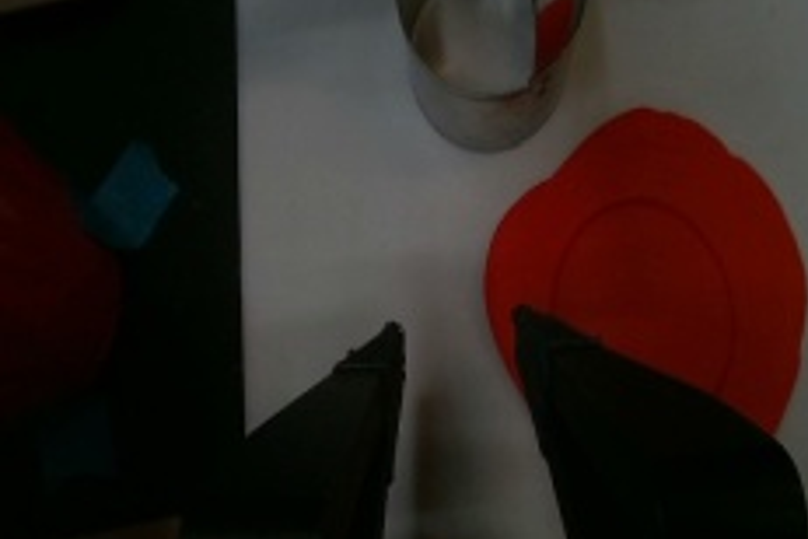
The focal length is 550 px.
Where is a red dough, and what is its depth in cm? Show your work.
Position in the image: (648, 274)
Edges: (498, 224), (806, 291)
Span in pixels = sqrt((806 - 498)^2 + (291 - 224)^2) = 315 px
Actual span: about 9.5 cm
Depth = focal length * actual span / span in pixels = 550 * 9.5 / 315 = 16.6 cm
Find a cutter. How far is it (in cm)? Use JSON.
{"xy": [491, 19], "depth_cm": 19.2}
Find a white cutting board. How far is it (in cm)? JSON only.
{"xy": [351, 187], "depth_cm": 18.6}
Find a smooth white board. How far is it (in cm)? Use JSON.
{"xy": [351, 222], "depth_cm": 18.4}
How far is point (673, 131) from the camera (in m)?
0.176
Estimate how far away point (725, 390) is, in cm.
16.2
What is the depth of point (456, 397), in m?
0.172
